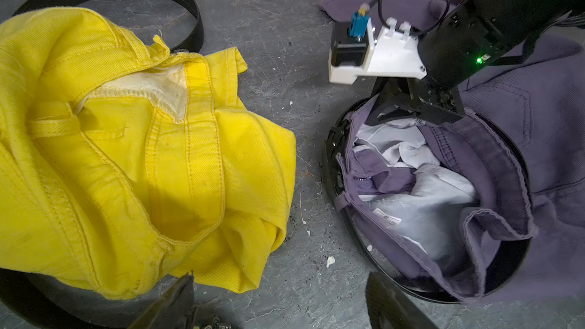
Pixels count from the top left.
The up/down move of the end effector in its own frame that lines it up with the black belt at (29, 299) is 11.5 centimetres down.
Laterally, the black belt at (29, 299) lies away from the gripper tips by 24.0 centimetres left.
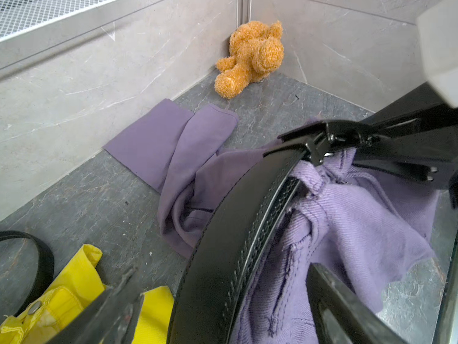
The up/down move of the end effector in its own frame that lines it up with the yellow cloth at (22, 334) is 20.1 centimetres down.
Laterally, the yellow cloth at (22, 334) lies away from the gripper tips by 24.9 centimetres left.
